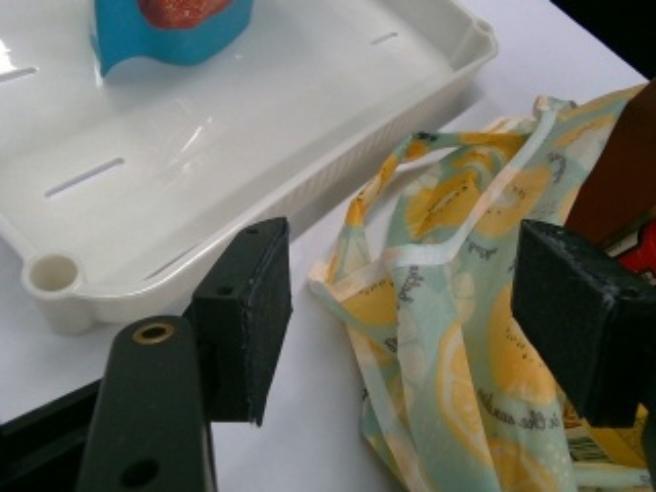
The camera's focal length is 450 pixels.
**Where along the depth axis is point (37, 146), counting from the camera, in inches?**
about 8.0 in

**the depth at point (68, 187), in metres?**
about 0.197 m

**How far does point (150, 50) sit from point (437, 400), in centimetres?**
about 22.5 cm

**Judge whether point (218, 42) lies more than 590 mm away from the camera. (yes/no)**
no

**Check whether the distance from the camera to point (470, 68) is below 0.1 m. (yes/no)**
no

